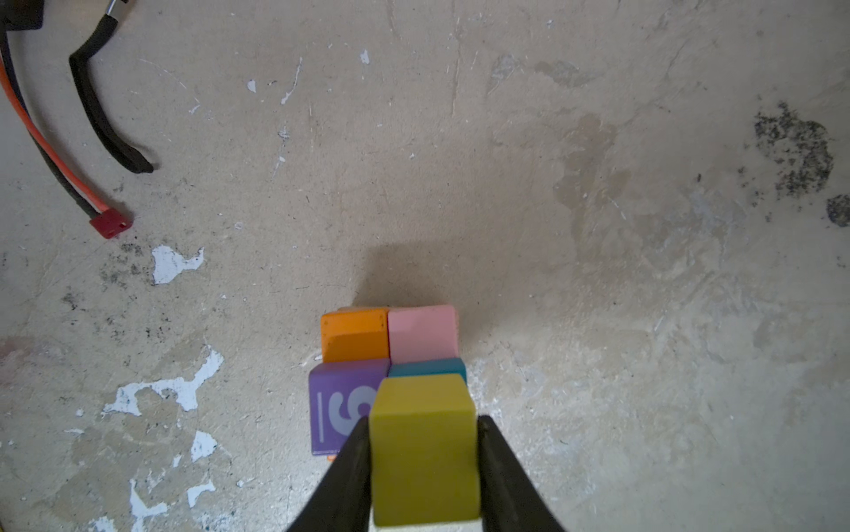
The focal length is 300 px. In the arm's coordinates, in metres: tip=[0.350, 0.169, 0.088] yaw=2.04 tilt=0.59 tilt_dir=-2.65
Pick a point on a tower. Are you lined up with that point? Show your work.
Tower: at (404, 348)
Going straight down, the gripper lands at: (420, 435)
Error right in the picture ≈ -0.007 m
Error up in the picture ≈ 0.022 m
Picture right, in the arm's axes = (cos(yaw), sin(yaw)) = (cos(2.04), sin(2.04)) = (-0.452, 0.892)
Picture up, in the arm's axes = (-sin(yaw), cos(yaw)) = (-0.892, -0.452)
Move = error right · picture right + error up · picture up = -0.007 · (-0.452, 0.892) + 0.022 · (-0.892, -0.452) = (-0.016, -0.016) m
Target = tip + move = (0.350, 0.169) + (-0.016, -0.016) = (0.334, 0.153) m
Distance to move = √((-0.016)² + (-0.016)²) = 0.023 m
Lined up (within 0.02 m)? 0.023 ≥ 0.02, so no
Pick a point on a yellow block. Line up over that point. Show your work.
Yellow block: at (422, 460)
Going straight down, the gripper lands at: (420, 435)
Error right in the picture ≈ 0.001 m
Error up in the picture ≈ 0.000 m
Picture right, in the arm's axes = (cos(yaw), sin(yaw)) = (cos(2.04), sin(2.04)) = (-0.452, 0.892)
Picture up, in the arm's axes = (-sin(yaw), cos(yaw)) = (-0.892, -0.452)
Move = error right · picture right + error up · picture up = 0.001 · (-0.452, 0.892) + 0.000 · (-0.892, -0.452) = (0.000, 0.001) m
Target = tip + move = (0.350, 0.169) + (0.000, 0.001) = (0.350, 0.170) m
Distance to move = √(0.000² + 0.001²) = 0.001 m
Lined up before the move (within 0.02 m)? 0.001 < 0.02, so yes
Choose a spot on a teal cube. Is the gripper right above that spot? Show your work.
Teal cube: at (427, 366)
Going straight down, the gripper lands at: (420, 435)
Error right in the picture ≈ 0.003 m
Error up in the picture ≈ 0.015 m
Picture right, in the arm's axes = (cos(yaw), sin(yaw)) = (cos(2.04), sin(2.04)) = (-0.452, 0.892)
Picture up, in the arm's axes = (-sin(yaw), cos(yaw)) = (-0.892, -0.452)
Move = error right · picture right + error up · picture up = 0.003 · (-0.452, 0.892) + 0.015 · (-0.892, -0.452) = (-0.015, -0.004) m
Target = tip + move = (0.350, 0.169) + (-0.015, -0.004) = (0.335, 0.165) m
Distance to move = √((-0.015)² + (-0.004)²) = 0.016 m
Lined up (within 0.02 m)? 0.016 < 0.02, so yes
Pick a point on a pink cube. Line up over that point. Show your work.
Pink cube: at (425, 328)
Going straight down, the gripper lands at: (420, 435)
Error right in the picture ≈ 0.002 m
Error up in the picture ≈ 0.029 m
Picture right, in the arm's axes = (cos(yaw), sin(yaw)) = (cos(2.04), sin(2.04)) = (-0.452, 0.892)
Picture up, in the arm's axes = (-sin(yaw), cos(yaw)) = (-0.892, -0.452)
Move = error right · picture right + error up · picture up = 0.002 · (-0.452, 0.892) + 0.029 · (-0.892, -0.452) = (-0.027, -0.011) m
Target = tip + move = (0.350, 0.169) + (-0.027, -0.011) = (0.323, 0.158) m
Distance to move = √((-0.027)² + (-0.011)²) = 0.029 m
Lined up before the move (within 0.02 m)? 0.029 ≥ 0.02, so no
